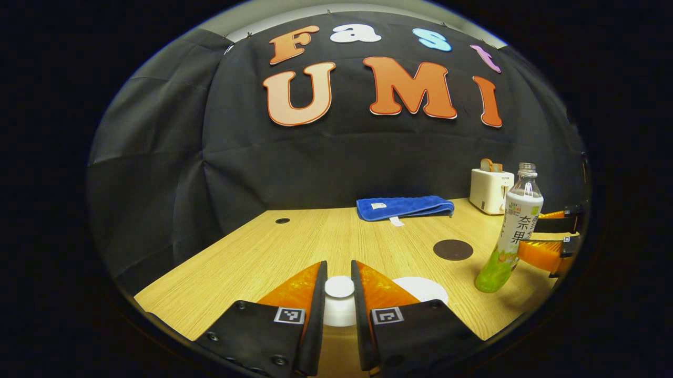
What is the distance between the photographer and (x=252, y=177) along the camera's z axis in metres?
0.664

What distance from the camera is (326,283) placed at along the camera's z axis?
0.358 feet

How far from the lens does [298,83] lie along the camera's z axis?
54.6 centimetres

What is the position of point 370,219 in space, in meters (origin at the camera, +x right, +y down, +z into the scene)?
(0.113, 0.100, 0.550)

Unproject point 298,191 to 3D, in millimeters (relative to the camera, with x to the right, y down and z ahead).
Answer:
(-163, -8, 702)

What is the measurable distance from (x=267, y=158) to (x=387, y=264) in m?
0.621

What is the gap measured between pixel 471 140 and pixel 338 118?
56.3cm

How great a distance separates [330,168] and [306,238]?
1.081 ft

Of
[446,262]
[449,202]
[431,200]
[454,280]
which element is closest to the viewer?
[454,280]

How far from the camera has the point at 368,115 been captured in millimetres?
564

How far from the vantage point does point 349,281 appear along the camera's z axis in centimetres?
11.1

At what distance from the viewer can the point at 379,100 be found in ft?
1.751

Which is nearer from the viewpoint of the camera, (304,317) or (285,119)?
(304,317)

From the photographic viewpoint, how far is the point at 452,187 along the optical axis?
594 mm

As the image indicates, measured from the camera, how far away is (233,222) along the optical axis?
68.3cm

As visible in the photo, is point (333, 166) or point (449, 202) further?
point (333, 166)

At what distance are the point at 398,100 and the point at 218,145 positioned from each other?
30.45 inches

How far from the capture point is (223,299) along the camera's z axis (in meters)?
0.182

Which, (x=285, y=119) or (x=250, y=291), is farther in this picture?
(x=285, y=119)

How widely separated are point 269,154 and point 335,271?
1.879ft

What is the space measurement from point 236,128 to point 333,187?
0.523 m

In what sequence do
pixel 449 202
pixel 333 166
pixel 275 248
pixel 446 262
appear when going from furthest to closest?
pixel 333 166
pixel 449 202
pixel 275 248
pixel 446 262

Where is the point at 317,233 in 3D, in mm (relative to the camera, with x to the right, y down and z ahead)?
(-58, 135, 487)
